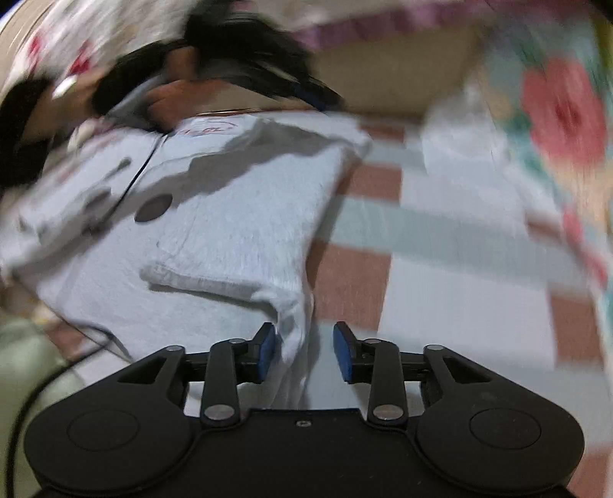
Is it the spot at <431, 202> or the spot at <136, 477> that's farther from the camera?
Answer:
spot at <431, 202>
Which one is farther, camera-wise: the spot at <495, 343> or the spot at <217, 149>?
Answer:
spot at <217, 149>
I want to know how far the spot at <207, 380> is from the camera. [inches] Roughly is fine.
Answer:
3
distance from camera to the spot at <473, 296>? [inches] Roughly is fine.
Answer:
7
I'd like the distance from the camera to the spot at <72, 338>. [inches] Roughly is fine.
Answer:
7
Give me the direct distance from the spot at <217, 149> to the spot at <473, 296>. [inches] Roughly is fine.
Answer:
14
